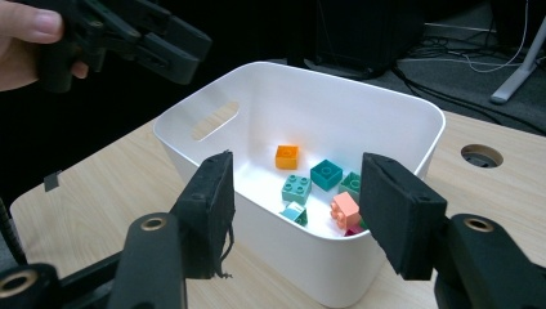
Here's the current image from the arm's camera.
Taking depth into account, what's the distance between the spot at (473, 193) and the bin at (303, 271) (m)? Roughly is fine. It's about 0.26 m.
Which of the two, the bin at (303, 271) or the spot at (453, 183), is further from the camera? The spot at (453, 183), it's more distant.
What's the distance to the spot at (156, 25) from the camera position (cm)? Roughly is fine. Looks like 25 cm.
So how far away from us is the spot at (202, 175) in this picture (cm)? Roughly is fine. Close to 8 cm.
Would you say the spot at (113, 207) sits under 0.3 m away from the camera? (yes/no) no
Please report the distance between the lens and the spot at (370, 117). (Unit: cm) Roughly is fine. 32 cm.
